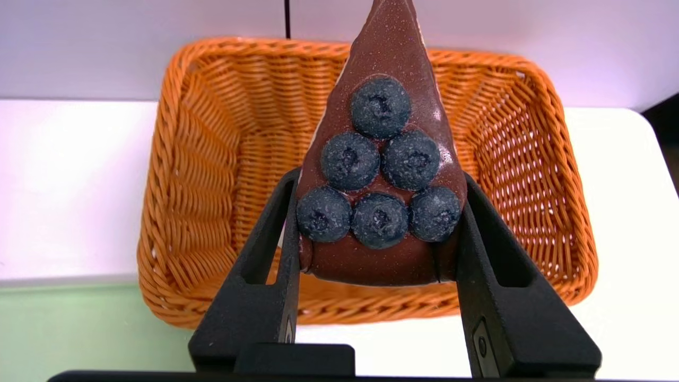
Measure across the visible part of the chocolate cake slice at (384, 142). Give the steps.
Real size ≈ 3.7 cm
Opposite edges: (312, 142), (452, 142)
Size in pixels = 452 − 312 = 140 px
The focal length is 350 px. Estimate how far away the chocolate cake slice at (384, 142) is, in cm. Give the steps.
Depth = focal length × real size ÷ size in pixels = 350 × 3.7 ÷ 140 = 9.2 cm
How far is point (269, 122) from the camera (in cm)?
31.3
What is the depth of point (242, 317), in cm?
6.7
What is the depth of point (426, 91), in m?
0.088
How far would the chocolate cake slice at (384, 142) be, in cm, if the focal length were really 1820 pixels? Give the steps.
Depth = focal length × real size ÷ size in pixels = 1820 × 3.7 ÷ 140 = 48.1 cm
